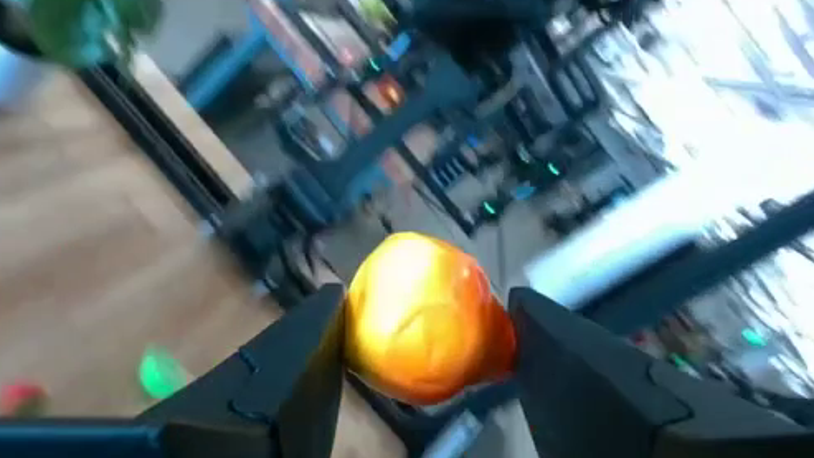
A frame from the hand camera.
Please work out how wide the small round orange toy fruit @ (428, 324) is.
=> 0.026 m
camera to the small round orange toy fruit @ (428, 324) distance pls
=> 0.084 m
